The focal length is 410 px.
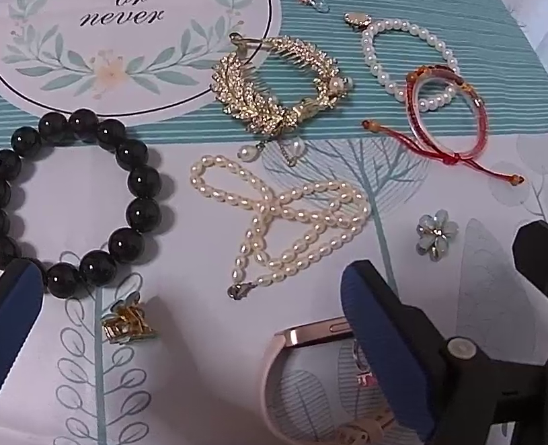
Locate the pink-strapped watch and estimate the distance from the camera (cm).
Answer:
(312, 394), 16.6 cm

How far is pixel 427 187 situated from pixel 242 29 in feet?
0.465

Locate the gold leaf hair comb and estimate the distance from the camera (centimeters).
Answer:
(275, 88), 21.6 centimeters

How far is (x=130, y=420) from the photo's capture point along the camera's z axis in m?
0.148

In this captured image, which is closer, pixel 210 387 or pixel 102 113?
pixel 210 387

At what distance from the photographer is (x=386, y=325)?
0.095 m

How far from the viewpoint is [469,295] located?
0.195m

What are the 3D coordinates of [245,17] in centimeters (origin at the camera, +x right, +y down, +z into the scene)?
(-1.4, -12.6, 23.4)

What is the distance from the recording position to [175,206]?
0.183m

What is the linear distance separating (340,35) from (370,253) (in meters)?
0.140

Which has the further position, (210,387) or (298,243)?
(298,243)

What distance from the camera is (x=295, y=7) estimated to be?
245 mm

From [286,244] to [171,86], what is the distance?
0.336 feet

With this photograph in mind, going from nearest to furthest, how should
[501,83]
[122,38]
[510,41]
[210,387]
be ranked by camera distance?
[210,387] < [122,38] < [501,83] < [510,41]

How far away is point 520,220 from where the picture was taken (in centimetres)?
21.8

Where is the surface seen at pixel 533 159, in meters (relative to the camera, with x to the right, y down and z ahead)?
(0.177, -0.032, 0.238)

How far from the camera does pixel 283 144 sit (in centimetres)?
20.5

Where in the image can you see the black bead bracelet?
(76, 202)

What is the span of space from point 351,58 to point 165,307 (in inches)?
7.00

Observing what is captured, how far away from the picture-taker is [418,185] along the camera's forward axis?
0.211 meters
